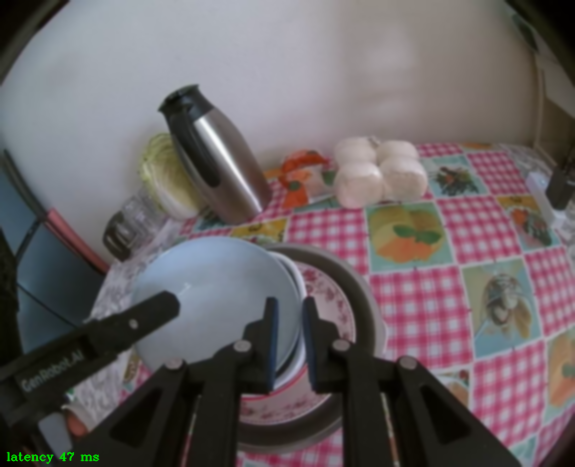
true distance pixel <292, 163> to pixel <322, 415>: 40.5 centimetres
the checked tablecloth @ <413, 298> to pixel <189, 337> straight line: 23.2 centimetres
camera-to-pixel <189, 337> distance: 13.7 centimetres
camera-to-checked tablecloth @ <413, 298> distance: 22.1 centimetres
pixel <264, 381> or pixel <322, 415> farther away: pixel <322, 415>
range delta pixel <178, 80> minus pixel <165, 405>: 31.1 centimetres
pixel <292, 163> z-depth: 41.1 centimetres
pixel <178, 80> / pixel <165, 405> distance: 57.9 centimetres
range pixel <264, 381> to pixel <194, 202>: 45.9 centimetres
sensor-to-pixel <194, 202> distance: 45.4 centimetres
